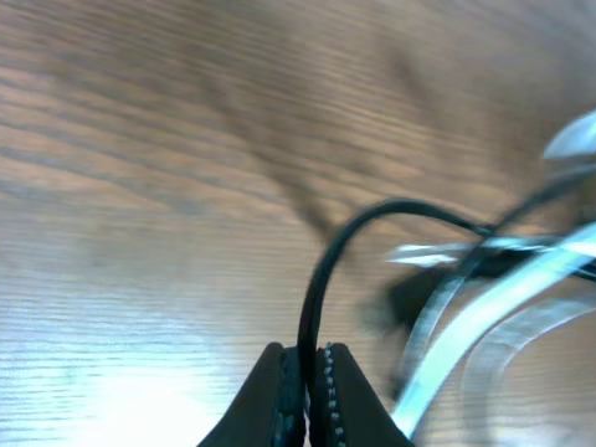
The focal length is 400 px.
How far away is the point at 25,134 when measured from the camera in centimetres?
22.2

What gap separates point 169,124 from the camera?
25.0 cm

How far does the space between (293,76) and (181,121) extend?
84 mm

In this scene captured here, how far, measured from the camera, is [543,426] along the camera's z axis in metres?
0.38

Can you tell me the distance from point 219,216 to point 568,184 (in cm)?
34.7

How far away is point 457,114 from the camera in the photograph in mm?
338

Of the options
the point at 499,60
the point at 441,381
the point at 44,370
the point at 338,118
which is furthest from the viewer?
the point at 499,60

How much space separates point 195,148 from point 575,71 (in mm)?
389

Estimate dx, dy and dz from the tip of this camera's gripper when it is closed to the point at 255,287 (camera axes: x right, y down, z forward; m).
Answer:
(-0.030, 0.009, 0.175)

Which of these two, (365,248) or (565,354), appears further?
(565,354)

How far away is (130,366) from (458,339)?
255 millimetres

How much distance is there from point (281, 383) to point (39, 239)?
205 millimetres

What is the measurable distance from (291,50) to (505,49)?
214mm

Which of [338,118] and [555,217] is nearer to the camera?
[338,118]

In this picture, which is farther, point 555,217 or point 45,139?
point 555,217

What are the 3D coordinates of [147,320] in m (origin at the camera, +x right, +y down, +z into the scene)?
(-0.091, 0.059, 0.245)

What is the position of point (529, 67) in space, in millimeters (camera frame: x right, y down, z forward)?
(219, -147, 373)

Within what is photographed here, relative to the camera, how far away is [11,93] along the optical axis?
0.22 metres

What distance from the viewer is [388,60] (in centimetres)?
31.2

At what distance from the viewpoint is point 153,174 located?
247 mm

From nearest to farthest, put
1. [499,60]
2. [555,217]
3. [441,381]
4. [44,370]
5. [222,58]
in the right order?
[44,370] → [222,58] → [441,381] → [499,60] → [555,217]

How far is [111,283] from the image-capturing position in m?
0.24

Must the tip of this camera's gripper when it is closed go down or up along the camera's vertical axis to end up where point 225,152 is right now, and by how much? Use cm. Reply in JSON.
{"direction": "up", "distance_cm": 8.0}

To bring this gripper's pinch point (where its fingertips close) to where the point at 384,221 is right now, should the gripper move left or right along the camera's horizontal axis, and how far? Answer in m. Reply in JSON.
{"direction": "right", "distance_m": 0.065}

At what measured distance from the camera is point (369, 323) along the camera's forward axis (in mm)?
304

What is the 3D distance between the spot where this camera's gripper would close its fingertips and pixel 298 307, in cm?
18.9

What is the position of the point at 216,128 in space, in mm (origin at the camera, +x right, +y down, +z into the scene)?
(-52, -61, 261)
